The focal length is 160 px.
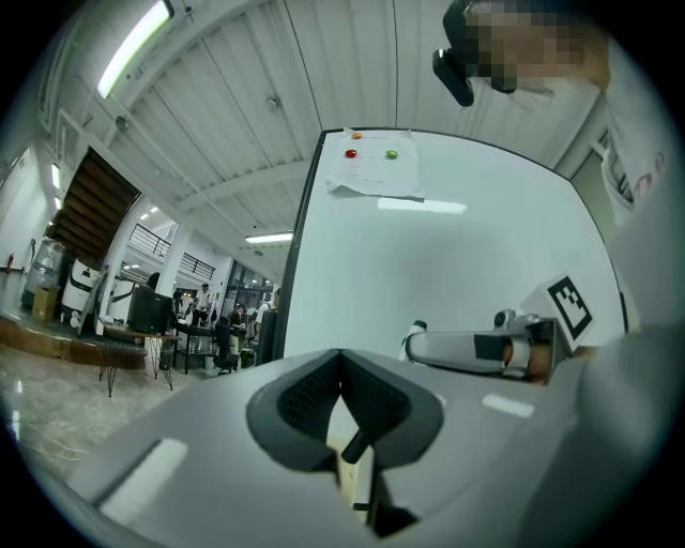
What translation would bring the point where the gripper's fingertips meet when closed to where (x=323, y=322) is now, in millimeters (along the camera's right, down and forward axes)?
(-34, 17, 112)

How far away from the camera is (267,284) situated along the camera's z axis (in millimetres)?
2886

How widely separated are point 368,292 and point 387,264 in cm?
5.2

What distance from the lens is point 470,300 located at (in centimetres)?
20.2

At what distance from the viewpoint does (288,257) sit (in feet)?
0.866

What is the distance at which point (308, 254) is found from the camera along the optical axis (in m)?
0.260

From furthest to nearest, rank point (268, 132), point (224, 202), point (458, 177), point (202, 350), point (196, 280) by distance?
point (196, 280), point (202, 350), point (224, 202), point (268, 132), point (458, 177)

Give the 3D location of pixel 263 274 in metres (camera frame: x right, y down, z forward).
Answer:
(-1.402, 0.026, 2.724)

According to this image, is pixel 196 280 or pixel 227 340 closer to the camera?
pixel 227 340

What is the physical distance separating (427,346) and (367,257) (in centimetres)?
15.9

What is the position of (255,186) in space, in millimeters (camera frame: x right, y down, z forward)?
(-881, -877, 1409)

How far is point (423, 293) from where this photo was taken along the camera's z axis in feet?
0.716

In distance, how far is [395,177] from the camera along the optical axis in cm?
28.5

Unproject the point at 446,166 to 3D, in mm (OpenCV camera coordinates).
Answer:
(226, -231, 276)

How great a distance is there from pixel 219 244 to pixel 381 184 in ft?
9.891

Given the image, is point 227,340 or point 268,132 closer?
point 268,132

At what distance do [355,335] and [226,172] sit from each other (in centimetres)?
210.9

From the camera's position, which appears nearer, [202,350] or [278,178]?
[278,178]

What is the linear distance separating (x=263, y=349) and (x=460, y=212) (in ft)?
1.306

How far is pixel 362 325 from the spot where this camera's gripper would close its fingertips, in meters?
0.110

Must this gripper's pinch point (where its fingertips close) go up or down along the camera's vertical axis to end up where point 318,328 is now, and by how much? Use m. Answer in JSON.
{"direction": "down", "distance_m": 0.025}

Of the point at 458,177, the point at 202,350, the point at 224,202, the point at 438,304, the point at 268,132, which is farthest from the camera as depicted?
the point at 202,350

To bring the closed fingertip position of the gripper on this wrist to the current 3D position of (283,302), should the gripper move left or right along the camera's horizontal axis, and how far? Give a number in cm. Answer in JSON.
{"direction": "left", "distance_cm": 9.9}

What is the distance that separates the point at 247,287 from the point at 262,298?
446 millimetres

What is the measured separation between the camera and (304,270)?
0.252m

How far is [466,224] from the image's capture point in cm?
23.6

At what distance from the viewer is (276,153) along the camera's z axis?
4.088 feet
